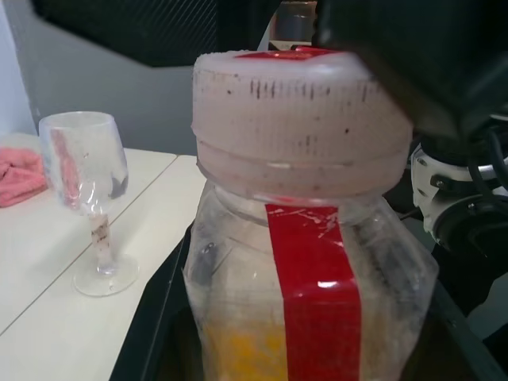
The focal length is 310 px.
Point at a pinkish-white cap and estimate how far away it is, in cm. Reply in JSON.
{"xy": [300, 126], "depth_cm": 6.1}
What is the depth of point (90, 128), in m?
0.241
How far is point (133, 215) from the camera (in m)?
0.443
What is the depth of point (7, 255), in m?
0.354
